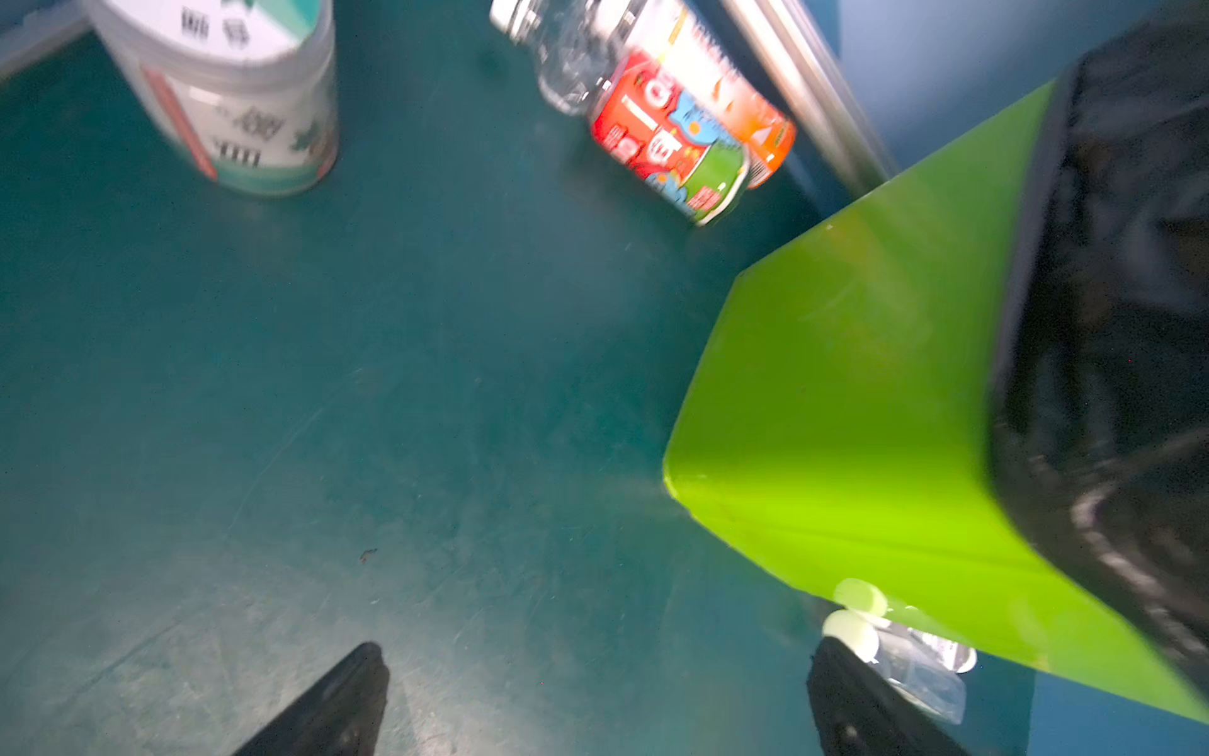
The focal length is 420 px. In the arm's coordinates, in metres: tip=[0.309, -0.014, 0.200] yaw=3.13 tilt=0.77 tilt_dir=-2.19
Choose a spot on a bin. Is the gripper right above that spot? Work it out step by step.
Bin: pixel (851, 392)
Spot straight below the gripper: (442, 547)
Offset right in the picture: about 0.172 m
Offset up in the picture: about 0.077 m
Picture right, in the arm's axes = (cos(yaw), sin(yaw)) = (cos(3.13), sin(3.13)) = (-1.000, 0.012)
Picture up, in the arm's axes = (-sin(yaw), cos(yaw)) = (-0.012, -1.000)
Move = offset right * picture right + offset up * picture up = 0.172 * (-1.000, 0.012) + 0.077 * (-0.012, -1.000) = (-0.173, -0.075) m
Target = tip + move = (0.309, -0.014) + (-0.173, -0.075) = (0.136, -0.089) m
Distance to move = sqrt((-0.173)^2 + (-0.075)^2) = 0.189 m
Lined up (within 0.02 m)? 0.189 >= 0.02, so no
